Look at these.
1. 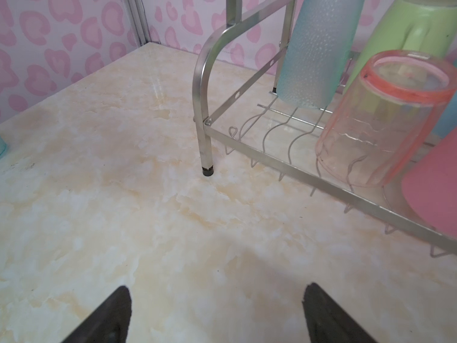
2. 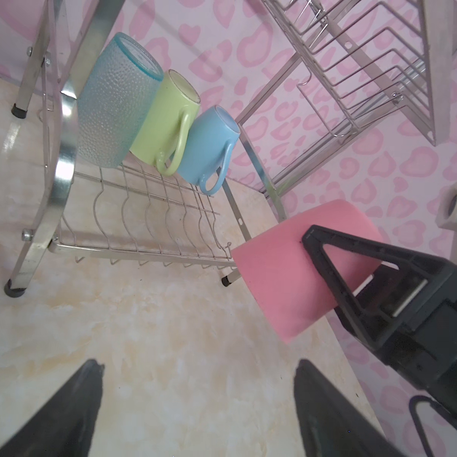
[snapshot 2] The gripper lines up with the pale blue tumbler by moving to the left.
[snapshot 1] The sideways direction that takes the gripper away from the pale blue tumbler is left.
